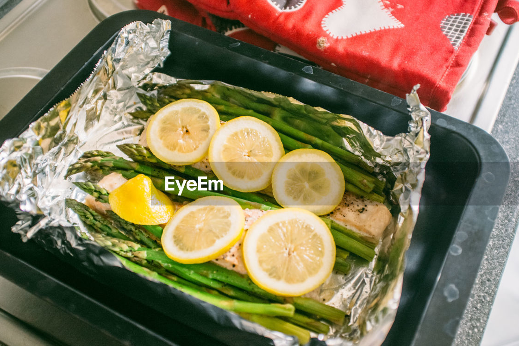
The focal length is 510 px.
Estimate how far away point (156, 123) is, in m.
0.41
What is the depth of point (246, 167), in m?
0.39
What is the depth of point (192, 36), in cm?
41.7
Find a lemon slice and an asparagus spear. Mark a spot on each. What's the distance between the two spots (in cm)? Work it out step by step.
Lemon slice: pixel (288, 252), depth ≈ 34.8 cm
Asparagus spear: pixel (210, 297), depth ≈ 34.5 cm
Gap across the image ≈ 6.1 cm
Depth gap = 34.8 − 34.5 = 0.3 cm
Distance = √(gap across the image² + depth gap²) = √(6.1² + 0.3²) = 6.1 cm
